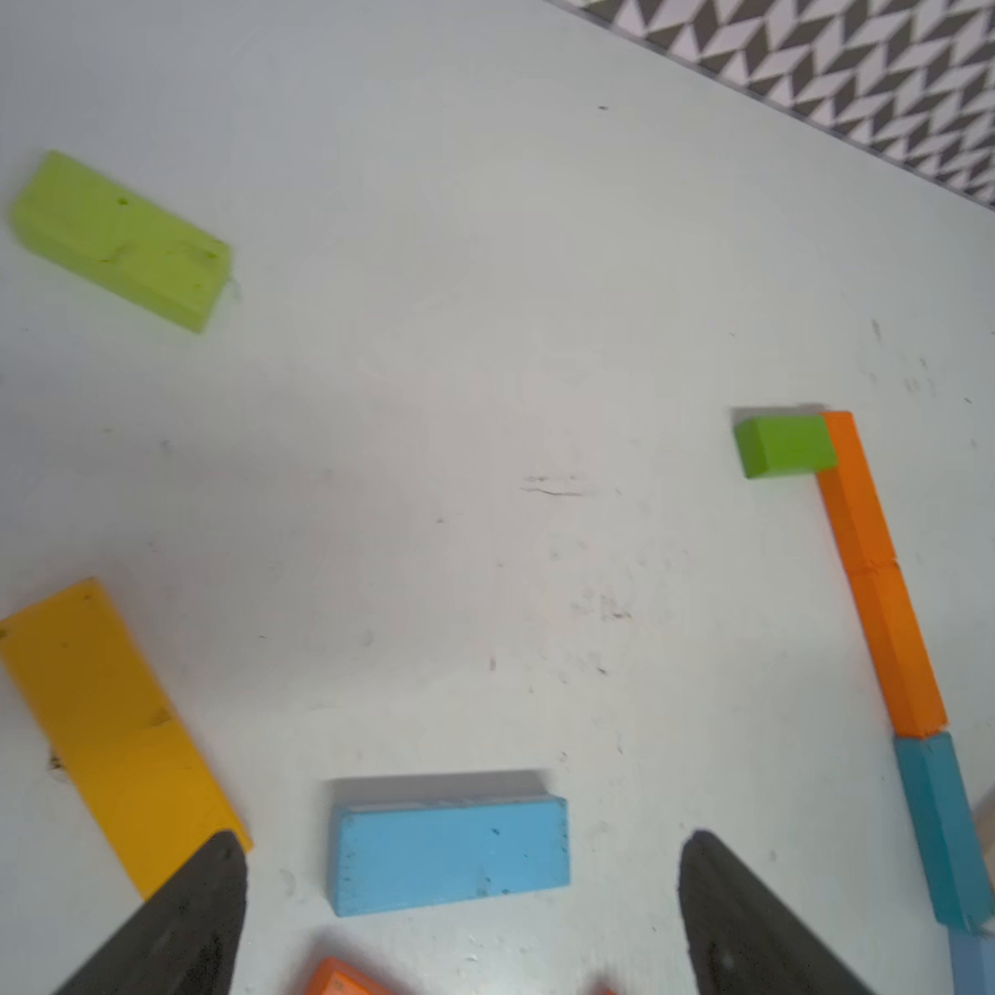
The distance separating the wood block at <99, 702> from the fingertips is 12.0 cm.
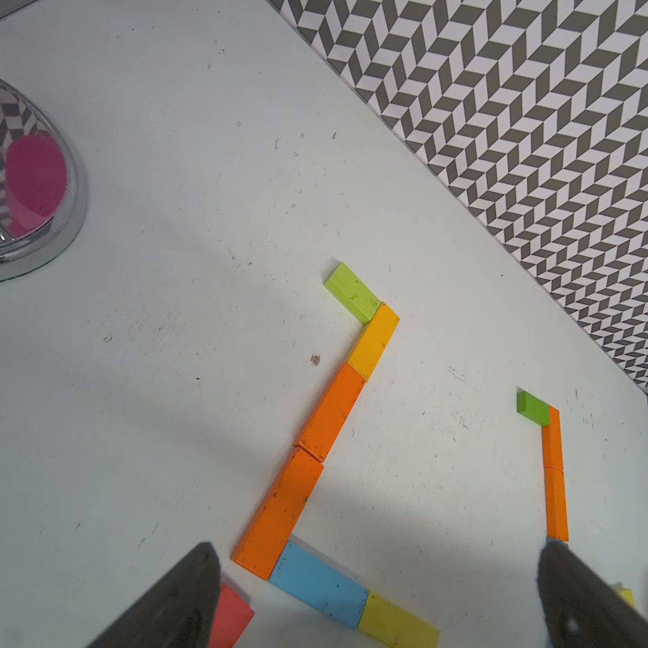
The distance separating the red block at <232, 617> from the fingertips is 21.5 cm.
